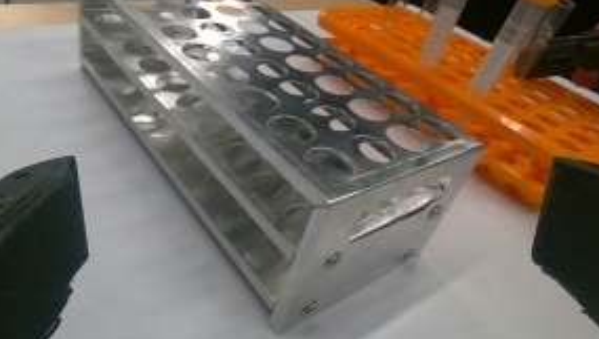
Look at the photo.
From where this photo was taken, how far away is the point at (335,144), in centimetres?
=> The camera is 17.9 centimetres from the point at (335,144).
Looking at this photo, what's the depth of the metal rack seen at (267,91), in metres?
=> 0.200 metres.
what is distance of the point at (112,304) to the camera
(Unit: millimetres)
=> Roughly 181 millimetres from the viewpoint.
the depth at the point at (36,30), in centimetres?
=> Looks like 35.0 centimetres.
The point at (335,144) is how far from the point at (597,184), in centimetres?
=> Roughly 10.4 centimetres.
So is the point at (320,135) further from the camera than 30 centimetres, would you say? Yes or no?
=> no
